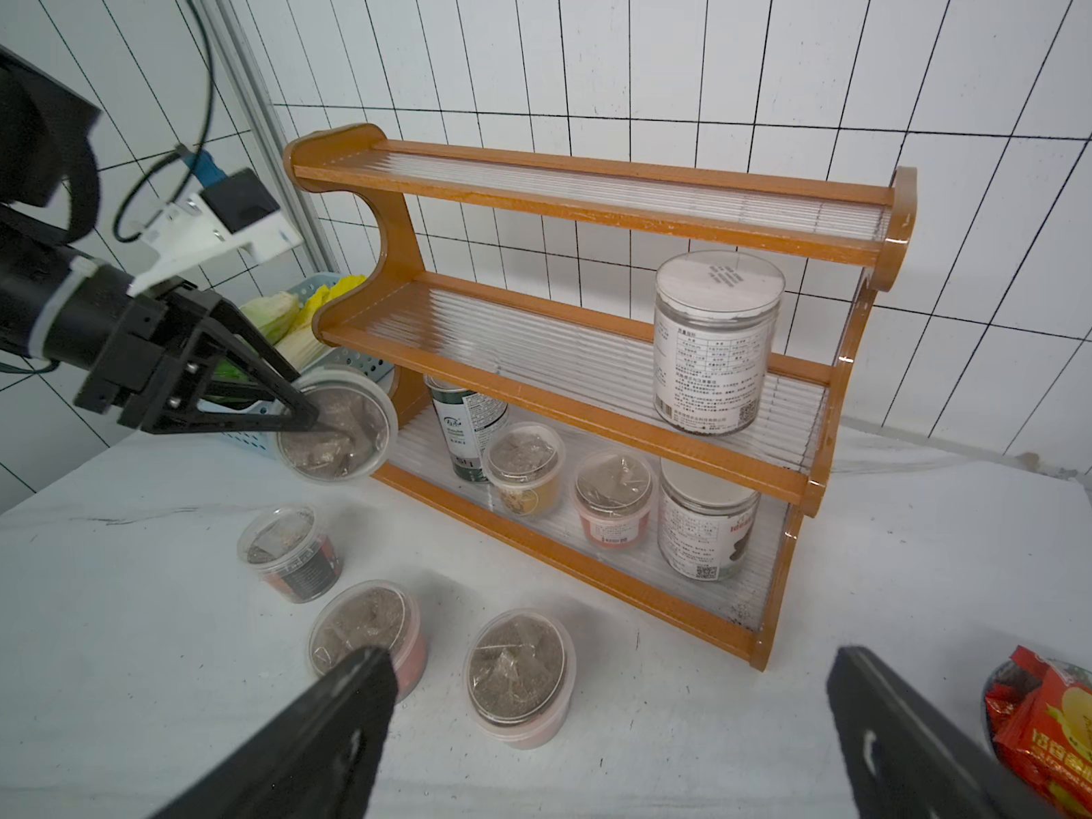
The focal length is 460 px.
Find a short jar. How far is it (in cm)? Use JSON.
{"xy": [708, 507], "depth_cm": 34.8}
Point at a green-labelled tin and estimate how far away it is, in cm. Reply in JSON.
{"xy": [472, 416], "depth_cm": 44.3}
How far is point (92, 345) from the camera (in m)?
0.247
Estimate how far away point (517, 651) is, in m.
0.328
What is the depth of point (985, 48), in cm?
36.6
